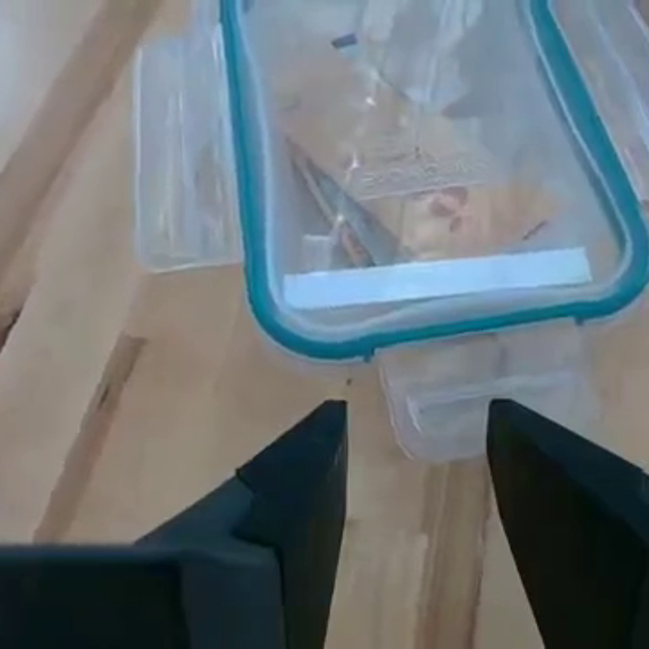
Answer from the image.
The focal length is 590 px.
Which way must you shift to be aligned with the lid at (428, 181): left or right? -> right
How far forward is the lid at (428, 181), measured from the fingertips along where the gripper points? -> around 0.172 metres
